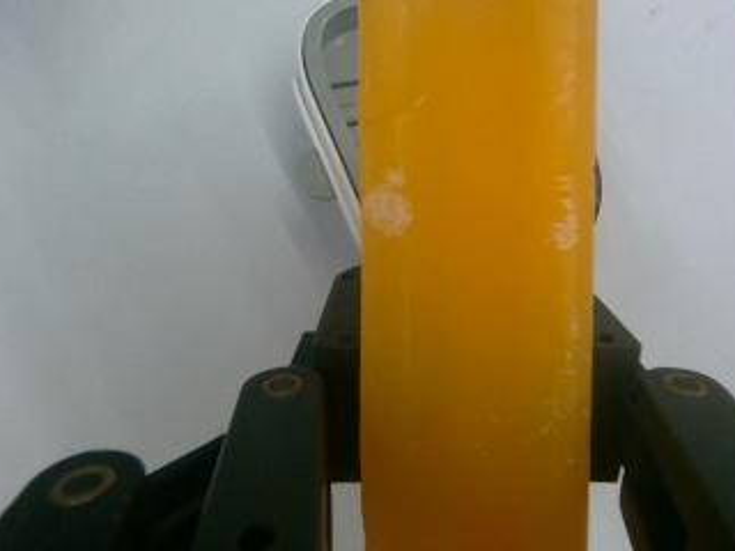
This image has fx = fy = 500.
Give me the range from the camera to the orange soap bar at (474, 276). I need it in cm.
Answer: 6.7cm.
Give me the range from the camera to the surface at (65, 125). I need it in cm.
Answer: 22.2cm.
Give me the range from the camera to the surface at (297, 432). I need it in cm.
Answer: 6.6cm.
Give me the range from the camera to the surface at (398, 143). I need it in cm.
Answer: 6.9cm.
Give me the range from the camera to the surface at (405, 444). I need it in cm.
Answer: 7.0cm.
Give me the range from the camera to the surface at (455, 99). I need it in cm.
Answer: 6.6cm.
